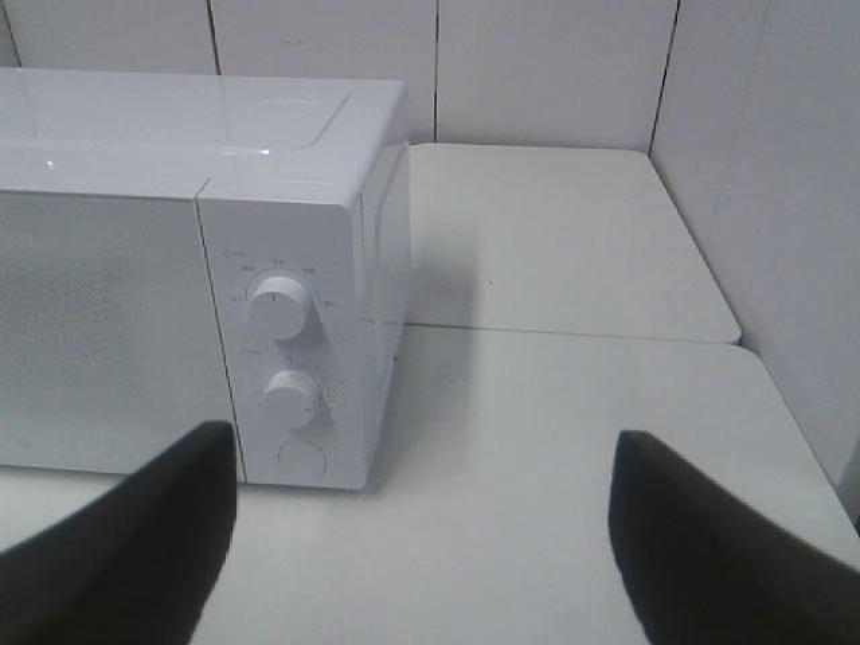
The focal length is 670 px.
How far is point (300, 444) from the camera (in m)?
0.490
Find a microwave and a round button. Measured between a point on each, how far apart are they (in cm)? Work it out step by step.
Microwave: at (204, 229), depth ≈ 40.6 cm
Round button: at (282, 301), depth ≈ 41.1 cm
Difference across the image ≈ 6.3 cm
Depth difference = 41.1 − 40.6 = 0.5 cm
Total distance = √(difference across the image² + depth difference²) = √(6.3² + 0.5²) = 6.3 cm
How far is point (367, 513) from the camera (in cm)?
50.7
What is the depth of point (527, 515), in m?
0.505
